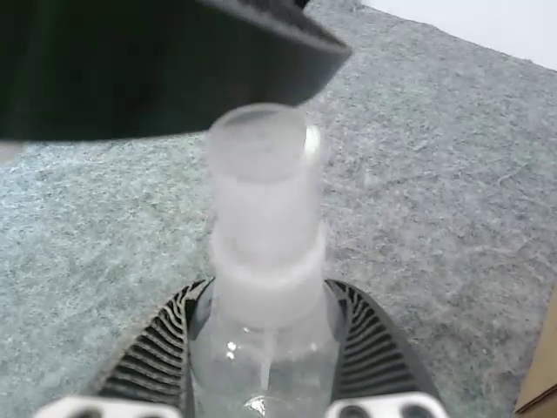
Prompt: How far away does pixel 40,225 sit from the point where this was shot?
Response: 0.260 meters.

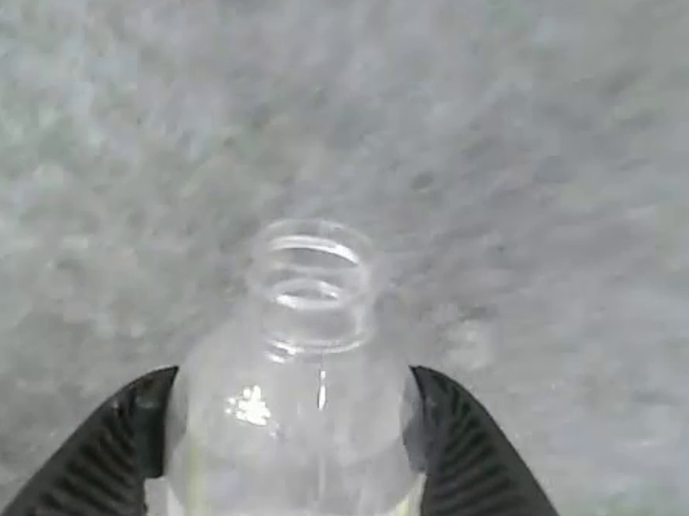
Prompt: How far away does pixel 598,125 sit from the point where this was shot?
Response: 0.260 meters.

